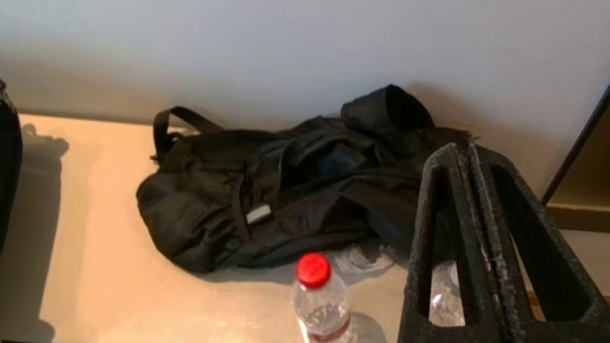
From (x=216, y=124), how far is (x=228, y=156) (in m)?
0.13

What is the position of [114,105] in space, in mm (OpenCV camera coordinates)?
(-308, -108, 929)

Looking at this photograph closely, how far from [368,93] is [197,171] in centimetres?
27.4

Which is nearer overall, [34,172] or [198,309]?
[198,309]

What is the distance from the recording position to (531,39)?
65.4 centimetres

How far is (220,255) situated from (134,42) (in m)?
0.33

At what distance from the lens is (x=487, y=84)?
2.427 feet

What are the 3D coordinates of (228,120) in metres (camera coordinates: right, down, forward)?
(-0.122, -0.084, 0.916)

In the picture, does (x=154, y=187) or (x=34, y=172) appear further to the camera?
(x=34, y=172)

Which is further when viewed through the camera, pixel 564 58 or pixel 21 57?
pixel 21 57

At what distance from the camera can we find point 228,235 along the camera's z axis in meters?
0.71

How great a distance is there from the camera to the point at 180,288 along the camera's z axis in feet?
2.53

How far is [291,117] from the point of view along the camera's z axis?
885mm

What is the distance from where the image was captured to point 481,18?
640 mm

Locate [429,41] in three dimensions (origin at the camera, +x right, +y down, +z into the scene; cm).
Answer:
(16.8, -17.4, 69.1)

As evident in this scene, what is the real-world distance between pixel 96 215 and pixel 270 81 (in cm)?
33.2

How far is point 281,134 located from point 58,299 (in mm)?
386

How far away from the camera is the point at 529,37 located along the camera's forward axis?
65.2 centimetres

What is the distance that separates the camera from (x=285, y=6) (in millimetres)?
683

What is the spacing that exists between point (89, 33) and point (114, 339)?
1.380 feet

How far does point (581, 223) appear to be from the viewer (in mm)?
1064
